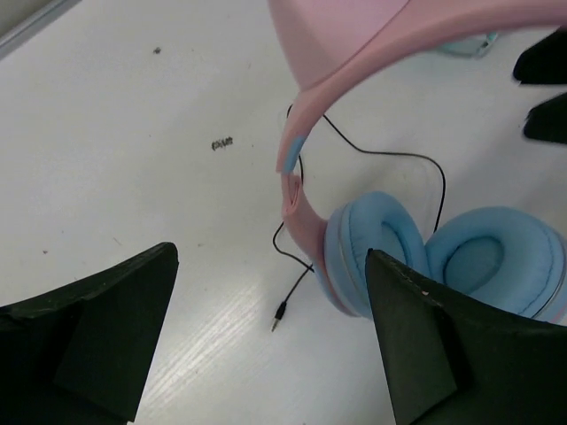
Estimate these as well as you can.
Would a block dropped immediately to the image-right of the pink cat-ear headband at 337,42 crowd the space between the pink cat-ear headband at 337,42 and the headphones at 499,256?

yes

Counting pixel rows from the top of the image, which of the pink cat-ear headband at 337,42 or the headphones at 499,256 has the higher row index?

the headphones

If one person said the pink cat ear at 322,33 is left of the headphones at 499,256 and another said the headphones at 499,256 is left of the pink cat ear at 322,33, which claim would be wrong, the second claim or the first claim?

the second claim

